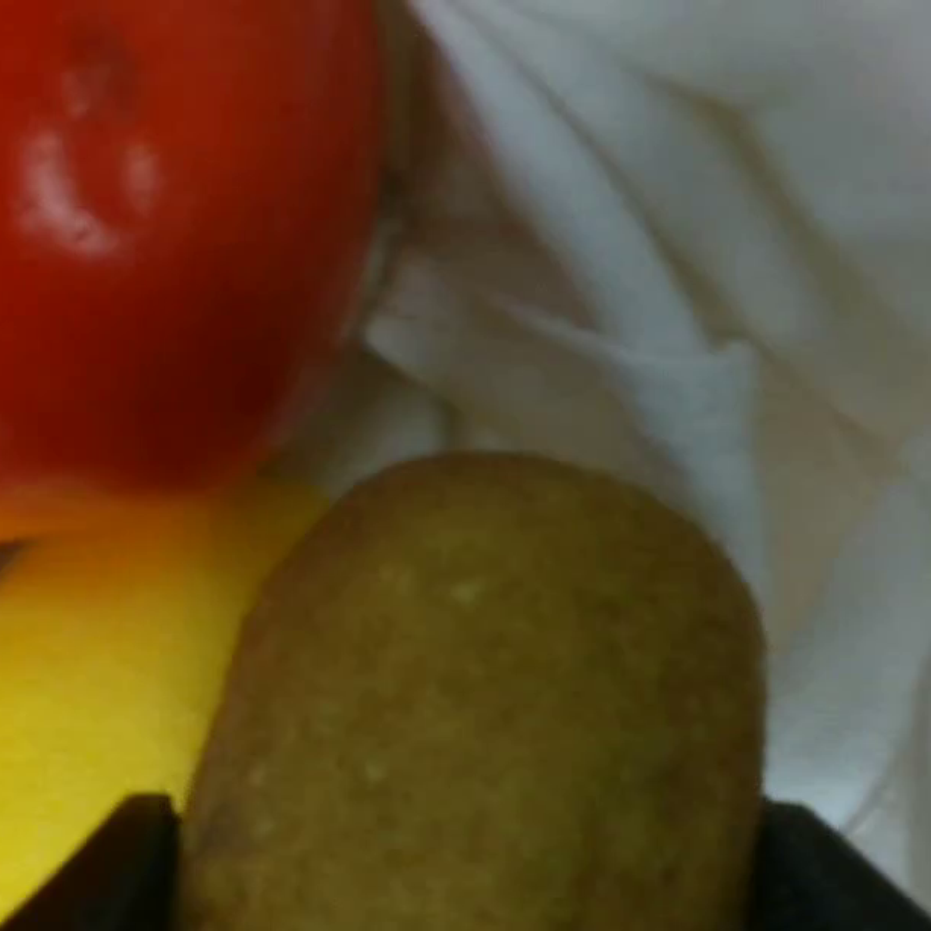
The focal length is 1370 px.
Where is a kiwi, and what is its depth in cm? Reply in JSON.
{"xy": [476, 798], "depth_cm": 9.3}
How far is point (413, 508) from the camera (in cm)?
10.8
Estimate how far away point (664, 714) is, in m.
0.099
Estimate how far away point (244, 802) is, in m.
0.099
